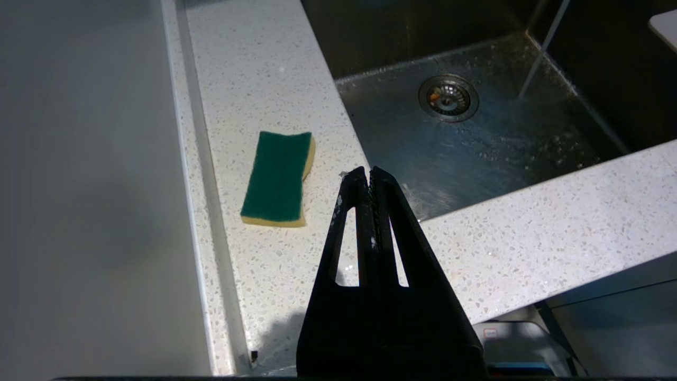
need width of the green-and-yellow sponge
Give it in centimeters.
Roughly 5.9 cm
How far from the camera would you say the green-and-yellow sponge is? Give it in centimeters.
Roughly 36.8 cm
